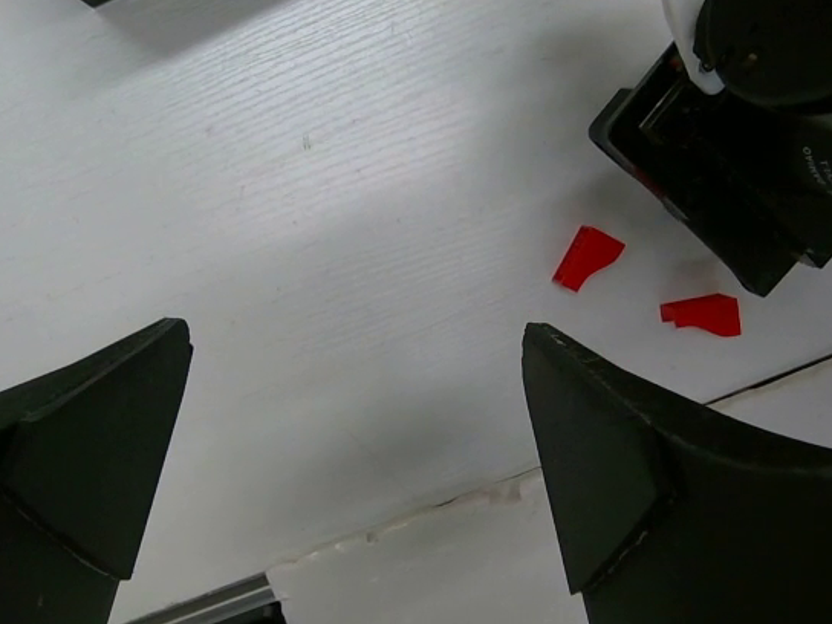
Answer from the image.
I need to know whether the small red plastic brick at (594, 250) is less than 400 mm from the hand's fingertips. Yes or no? Yes.
